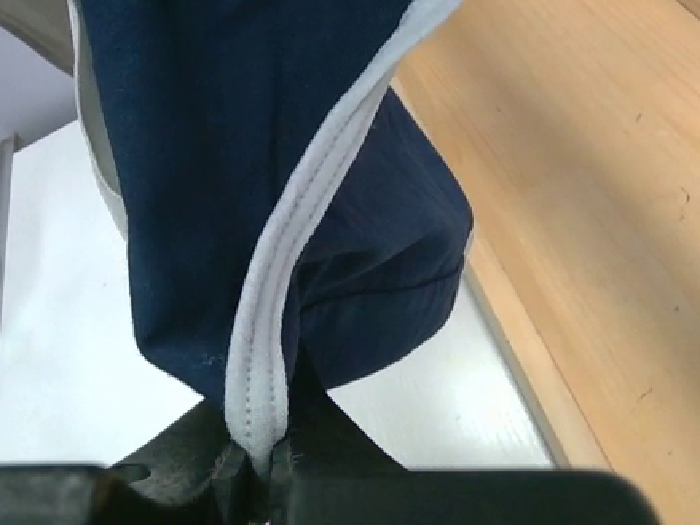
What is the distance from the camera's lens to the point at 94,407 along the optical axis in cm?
44.0

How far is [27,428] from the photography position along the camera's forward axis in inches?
17.66

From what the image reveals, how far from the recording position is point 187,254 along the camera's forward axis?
11.2cm

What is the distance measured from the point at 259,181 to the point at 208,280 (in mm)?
21

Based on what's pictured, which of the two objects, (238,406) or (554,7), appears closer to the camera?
(238,406)

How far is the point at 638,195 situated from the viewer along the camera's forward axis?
1.292ft

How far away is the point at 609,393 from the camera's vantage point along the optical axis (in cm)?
33.5

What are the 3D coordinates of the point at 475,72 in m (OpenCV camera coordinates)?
(0.096, -0.146, 0.497)

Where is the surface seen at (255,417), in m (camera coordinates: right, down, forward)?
(-0.014, 0.022, 0.091)

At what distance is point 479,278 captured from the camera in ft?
1.12

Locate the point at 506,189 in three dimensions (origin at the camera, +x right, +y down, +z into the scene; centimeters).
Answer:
(10.3, -4.8, 42.7)

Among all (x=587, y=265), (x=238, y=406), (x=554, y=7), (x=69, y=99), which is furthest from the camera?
(x=69, y=99)

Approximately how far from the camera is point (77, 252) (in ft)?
1.77

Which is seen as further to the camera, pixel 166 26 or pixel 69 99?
pixel 69 99

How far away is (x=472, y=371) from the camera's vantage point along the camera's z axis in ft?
1.21

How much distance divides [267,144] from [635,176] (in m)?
0.34

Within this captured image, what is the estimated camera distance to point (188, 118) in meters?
0.11

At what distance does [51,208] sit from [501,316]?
0.46 metres

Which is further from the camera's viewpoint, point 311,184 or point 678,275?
point 678,275

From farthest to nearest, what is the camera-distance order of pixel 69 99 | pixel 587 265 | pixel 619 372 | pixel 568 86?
pixel 69 99
pixel 568 86
pixel 587 265
pixel 619 372

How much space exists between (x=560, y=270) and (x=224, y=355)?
1.021ft

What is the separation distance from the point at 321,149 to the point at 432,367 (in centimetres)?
28.8

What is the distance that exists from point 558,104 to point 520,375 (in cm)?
22.5
